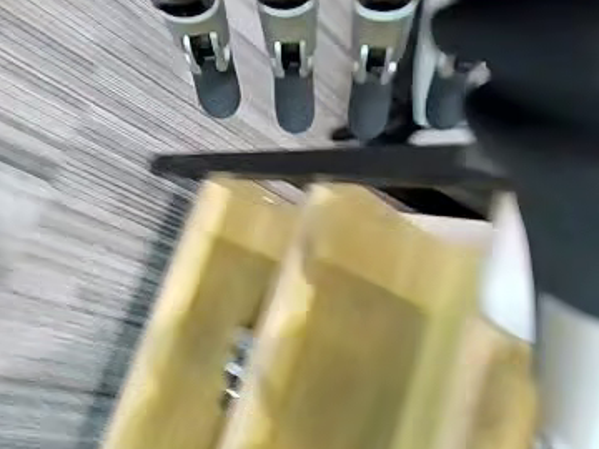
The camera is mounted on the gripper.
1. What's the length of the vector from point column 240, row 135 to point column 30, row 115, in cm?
23.4
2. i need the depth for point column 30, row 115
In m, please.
0.558
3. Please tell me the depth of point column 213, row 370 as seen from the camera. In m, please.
0.585
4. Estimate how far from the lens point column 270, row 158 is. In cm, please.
46.2
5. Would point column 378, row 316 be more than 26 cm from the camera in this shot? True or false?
True.
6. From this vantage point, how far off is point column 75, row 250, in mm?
595
